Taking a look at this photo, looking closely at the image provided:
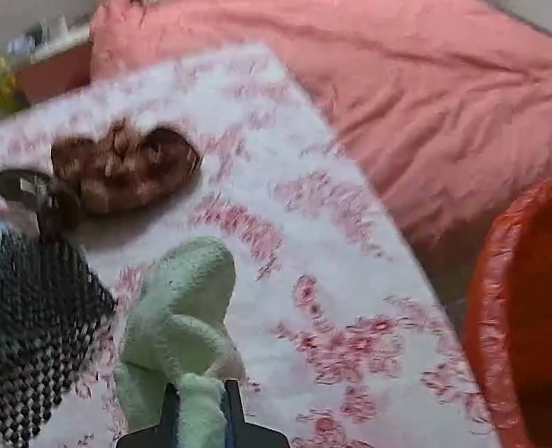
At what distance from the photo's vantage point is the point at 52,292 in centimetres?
19.0

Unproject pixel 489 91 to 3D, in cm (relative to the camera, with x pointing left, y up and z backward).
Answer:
(-44.9, 28.4, -81.3)

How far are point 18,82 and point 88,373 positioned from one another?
6.811 ft

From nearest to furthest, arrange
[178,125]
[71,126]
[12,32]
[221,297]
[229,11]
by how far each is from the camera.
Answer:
[221,297]
[178,125]
[71,126]
[229,11]
[12,32]

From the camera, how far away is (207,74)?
0.382 meters

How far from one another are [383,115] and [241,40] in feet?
1.972

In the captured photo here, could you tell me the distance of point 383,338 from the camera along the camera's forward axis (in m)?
0.166

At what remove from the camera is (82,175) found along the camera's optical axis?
9.11 inches

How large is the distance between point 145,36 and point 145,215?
1.367m

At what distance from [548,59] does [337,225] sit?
3.707 ft

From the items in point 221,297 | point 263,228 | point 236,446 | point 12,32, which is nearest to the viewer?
point 236,446

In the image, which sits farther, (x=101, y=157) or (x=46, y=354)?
(x=101, y=157)

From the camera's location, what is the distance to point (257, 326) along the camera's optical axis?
0.581 feet

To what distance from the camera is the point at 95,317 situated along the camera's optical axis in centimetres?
18.6

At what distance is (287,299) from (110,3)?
200.4 centimetres

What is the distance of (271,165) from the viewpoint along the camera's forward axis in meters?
0.260

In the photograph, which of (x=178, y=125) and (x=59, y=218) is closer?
(x=59, y=218)

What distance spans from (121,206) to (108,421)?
122 millimetres

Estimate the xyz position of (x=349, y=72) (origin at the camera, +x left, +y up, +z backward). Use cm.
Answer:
(-17.2, 34.0, -94.0)

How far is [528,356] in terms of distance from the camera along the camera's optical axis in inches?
12.61

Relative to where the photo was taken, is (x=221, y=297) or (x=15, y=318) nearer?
(x=221, y=297)

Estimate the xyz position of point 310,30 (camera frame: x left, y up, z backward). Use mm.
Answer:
(-116, 568, -1204)

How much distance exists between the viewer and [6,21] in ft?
5.894
